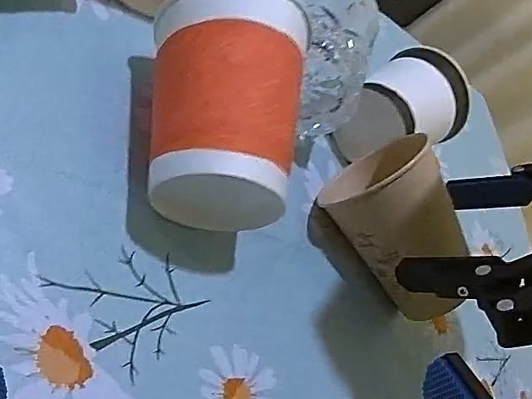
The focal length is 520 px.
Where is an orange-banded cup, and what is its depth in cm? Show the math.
Pixel: (231, 41)
Endpoints: (152, 100), (298, 106)
Size in pixels = √((298 - 152)² + (106 - 100)²) = 146 px
Real size ≈ 5.9 cm
Distance from the camera = focal length · real size / size in pixels = 520 · 5.9 / 146 = 21.0 cm
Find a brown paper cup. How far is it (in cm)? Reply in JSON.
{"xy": [391, 205], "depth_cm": 24.6}
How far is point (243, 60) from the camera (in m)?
0.197
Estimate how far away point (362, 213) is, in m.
0.254
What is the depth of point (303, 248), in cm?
26.8
